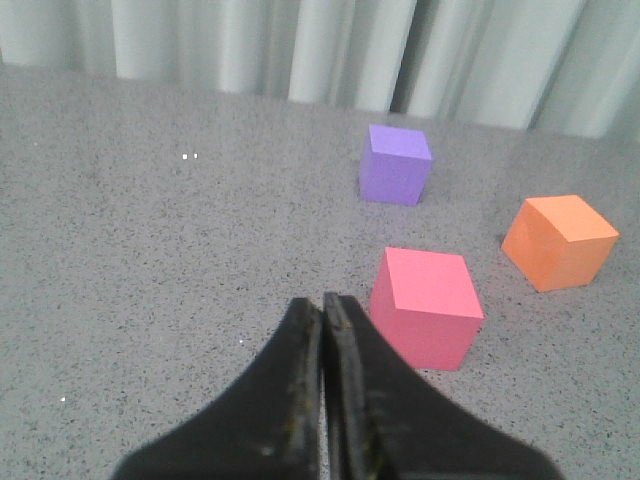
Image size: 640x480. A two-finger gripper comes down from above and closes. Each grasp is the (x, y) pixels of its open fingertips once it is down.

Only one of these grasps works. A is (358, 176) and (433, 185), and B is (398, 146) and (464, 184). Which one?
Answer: A

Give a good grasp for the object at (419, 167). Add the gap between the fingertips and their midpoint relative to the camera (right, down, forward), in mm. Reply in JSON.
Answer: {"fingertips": [[355, 149], [431, 180]], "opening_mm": 89, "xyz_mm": [77, -57, 527]}

